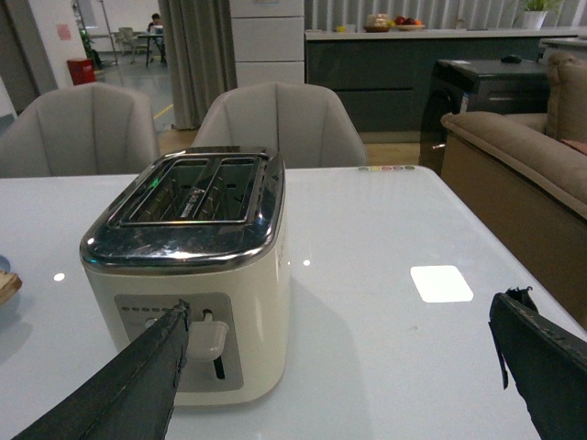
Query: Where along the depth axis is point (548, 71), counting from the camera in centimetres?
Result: 160.3
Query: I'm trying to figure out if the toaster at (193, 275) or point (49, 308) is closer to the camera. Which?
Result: toaster at (193, 275)
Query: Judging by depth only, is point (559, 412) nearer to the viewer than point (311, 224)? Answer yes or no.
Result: yes
